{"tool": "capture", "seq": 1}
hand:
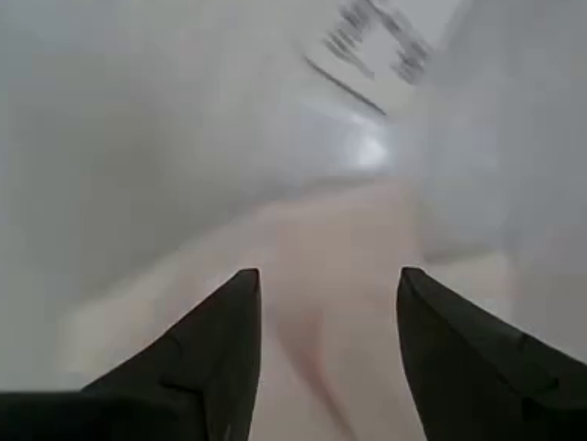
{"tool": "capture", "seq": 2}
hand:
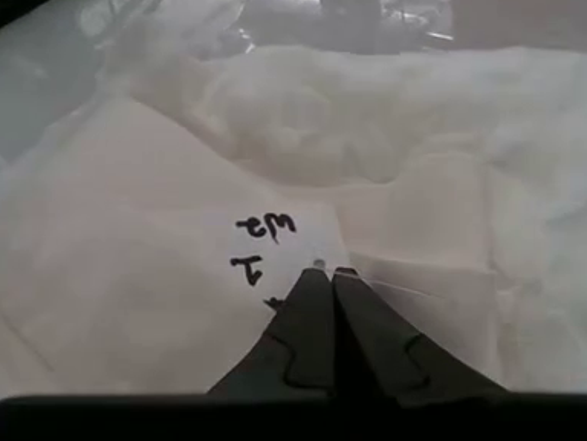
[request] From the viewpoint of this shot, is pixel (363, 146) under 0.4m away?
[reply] yep
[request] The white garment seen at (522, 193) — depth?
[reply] 0.17m
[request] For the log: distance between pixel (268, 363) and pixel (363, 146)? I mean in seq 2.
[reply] 0.15m
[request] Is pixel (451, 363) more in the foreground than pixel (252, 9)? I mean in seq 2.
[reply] yep
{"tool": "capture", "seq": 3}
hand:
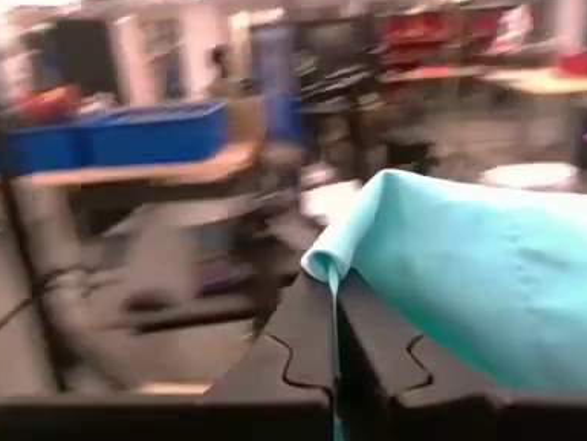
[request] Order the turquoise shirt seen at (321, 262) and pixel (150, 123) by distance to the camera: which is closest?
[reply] the turquoise shirt seen at (321, 262)
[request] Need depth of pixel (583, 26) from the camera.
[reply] 3.95m
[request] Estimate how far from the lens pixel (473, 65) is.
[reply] 4.38m
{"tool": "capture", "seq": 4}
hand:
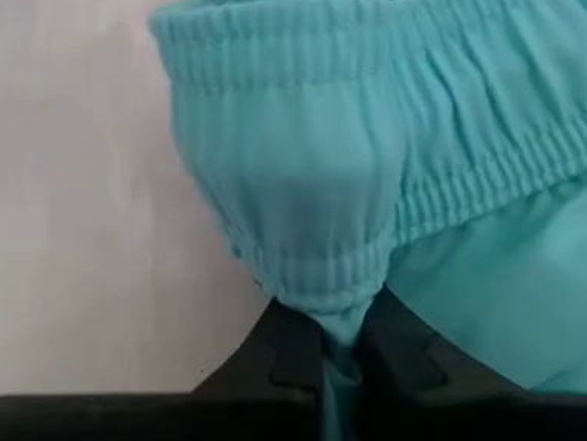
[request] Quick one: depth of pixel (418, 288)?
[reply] 0.12m
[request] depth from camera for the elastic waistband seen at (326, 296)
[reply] 0.09m
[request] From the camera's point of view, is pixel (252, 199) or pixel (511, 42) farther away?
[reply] pixel (511, 42)
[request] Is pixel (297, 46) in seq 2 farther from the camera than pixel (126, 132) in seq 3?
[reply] nope
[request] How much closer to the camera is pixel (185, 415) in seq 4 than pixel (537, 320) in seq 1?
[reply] 0.13m
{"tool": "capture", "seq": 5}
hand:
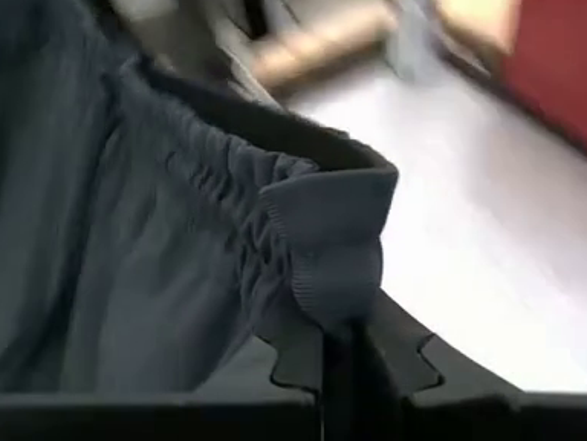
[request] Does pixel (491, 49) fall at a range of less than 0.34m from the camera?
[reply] nope
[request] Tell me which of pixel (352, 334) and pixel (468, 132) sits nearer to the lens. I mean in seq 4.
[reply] pixel (352, 334)
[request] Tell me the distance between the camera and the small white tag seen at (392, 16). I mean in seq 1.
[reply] 0.16m
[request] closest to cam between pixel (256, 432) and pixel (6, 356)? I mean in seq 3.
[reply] pixel (256, 432)
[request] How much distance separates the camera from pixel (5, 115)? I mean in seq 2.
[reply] 0.31m
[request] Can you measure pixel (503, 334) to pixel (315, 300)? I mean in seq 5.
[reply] 0.51m
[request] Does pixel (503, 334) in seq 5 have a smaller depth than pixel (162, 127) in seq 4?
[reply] nope
